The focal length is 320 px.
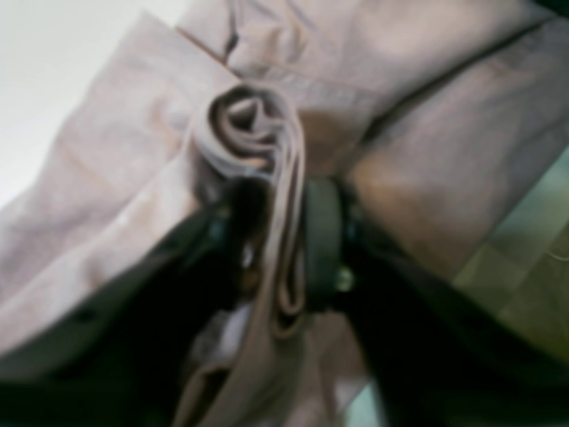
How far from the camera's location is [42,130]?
0.123 metres

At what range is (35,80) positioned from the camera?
126 mm

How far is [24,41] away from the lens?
12.7cm

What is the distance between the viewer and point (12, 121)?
4.89 inches

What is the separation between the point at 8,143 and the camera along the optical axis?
12.3cm

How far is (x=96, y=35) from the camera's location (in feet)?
0.422

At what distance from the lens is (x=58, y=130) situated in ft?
0.401

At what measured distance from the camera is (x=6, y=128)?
0.124m

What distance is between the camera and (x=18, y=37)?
127mm
